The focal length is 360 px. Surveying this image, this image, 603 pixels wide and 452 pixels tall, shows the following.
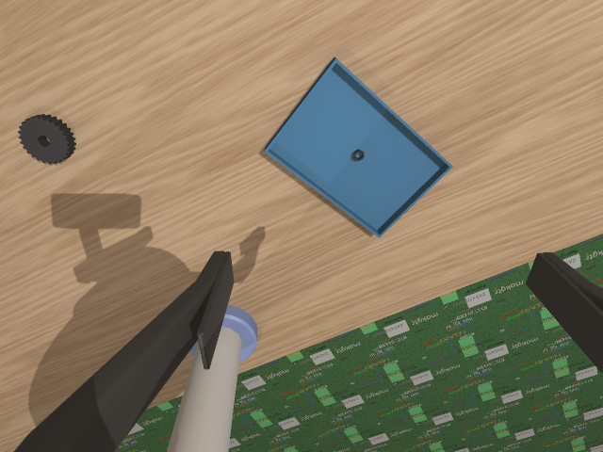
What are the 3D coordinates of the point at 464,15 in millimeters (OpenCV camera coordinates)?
(138, -178, 303)

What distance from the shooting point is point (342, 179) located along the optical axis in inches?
14.45

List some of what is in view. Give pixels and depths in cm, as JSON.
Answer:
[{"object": "nut", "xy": [358, 158], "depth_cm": 35.4}, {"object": "gear", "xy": [40, 143], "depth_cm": 33.2}, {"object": "tray", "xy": [349, 128], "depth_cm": 34.3}]

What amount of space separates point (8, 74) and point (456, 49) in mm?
394

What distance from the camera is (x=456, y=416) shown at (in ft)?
6.350

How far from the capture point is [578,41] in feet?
1.035

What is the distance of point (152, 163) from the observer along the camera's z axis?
0.356 metres

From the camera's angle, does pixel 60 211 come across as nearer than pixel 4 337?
Yes

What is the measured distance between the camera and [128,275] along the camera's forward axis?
1.376ft

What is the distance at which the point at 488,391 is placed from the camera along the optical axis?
1.842 metres

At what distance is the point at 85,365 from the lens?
0.488 meters

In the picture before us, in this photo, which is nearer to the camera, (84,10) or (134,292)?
(84,10)

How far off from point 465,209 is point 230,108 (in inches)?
10.56

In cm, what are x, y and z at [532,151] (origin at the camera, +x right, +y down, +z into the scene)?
(23.4, -7.6, 36.2)

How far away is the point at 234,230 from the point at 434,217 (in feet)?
0.727

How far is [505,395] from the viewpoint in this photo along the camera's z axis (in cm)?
186.4

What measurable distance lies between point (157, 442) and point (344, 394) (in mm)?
1069

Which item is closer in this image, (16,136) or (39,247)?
(16,136)
